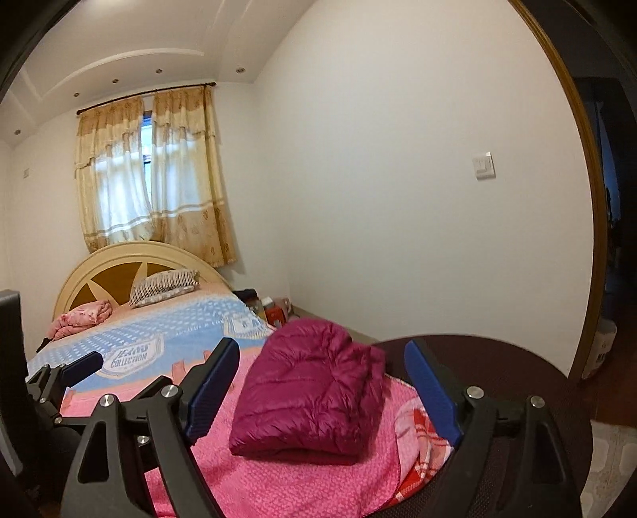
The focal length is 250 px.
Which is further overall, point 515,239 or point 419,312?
point 419,312

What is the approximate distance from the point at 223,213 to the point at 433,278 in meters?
1.798

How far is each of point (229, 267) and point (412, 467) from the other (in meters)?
2.169

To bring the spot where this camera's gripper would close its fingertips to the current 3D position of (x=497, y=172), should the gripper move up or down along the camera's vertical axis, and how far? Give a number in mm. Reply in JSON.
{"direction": "up", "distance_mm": 409}

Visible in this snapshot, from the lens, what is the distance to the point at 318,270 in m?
1.853

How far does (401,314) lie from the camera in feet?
4.217

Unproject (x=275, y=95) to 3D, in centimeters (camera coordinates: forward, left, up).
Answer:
(174.2, 40.4, 158.9)

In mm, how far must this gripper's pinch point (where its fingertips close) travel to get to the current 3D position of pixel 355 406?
258

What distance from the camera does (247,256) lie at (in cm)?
223.4

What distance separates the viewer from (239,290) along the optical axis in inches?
83.21

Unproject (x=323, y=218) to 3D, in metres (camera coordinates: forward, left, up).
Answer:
(1.647, -0.016, 0.369)

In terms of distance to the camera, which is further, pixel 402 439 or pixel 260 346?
pixel 260 346

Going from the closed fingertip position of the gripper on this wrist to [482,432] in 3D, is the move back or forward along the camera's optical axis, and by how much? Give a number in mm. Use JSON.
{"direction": "back", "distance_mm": 77}

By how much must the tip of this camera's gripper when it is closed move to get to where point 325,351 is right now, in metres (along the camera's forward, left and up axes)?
(0.342, -0.008, -0.120)

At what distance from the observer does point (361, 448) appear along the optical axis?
10.98 inches

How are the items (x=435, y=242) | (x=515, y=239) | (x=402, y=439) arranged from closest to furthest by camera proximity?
(x=402, y=439) < (x=515, y=239) < (x=435, y=242)

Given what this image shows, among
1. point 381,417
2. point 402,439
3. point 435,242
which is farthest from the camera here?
point 435,242

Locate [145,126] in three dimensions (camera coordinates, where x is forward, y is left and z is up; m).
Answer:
(1.567, 1.675, 1.405)

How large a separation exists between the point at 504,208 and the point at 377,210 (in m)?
0.677

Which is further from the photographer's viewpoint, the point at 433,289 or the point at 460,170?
the point at 433,289

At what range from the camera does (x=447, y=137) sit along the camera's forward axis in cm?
79.5

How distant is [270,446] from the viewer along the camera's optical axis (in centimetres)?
27.2

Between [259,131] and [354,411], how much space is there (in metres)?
2.488

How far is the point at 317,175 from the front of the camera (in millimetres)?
1573

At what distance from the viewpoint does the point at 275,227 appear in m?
2.330

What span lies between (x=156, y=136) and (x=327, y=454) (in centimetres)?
255.8

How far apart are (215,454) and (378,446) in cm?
26.3
